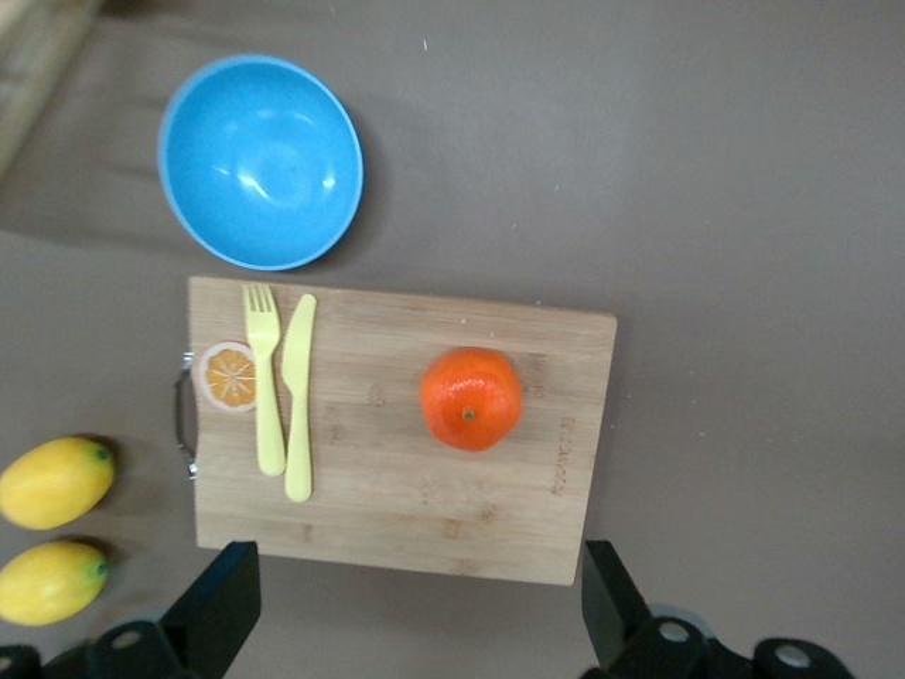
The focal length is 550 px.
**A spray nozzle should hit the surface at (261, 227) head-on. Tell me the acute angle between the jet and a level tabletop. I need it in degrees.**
52

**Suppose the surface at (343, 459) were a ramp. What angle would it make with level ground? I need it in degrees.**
0

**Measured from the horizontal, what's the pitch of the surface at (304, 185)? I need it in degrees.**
6

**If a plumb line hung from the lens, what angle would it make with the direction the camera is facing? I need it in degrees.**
13

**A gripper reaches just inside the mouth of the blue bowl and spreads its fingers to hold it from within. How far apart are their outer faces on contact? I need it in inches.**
4.9

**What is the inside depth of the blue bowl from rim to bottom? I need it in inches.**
1.6

